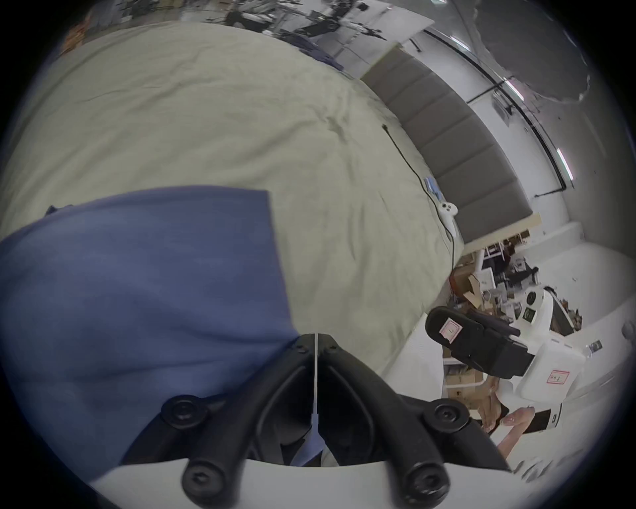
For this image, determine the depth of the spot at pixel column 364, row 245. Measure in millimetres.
203 mm.

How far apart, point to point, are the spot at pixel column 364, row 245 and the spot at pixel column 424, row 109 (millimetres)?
891 mm.

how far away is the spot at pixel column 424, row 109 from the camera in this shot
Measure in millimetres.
603 mm.

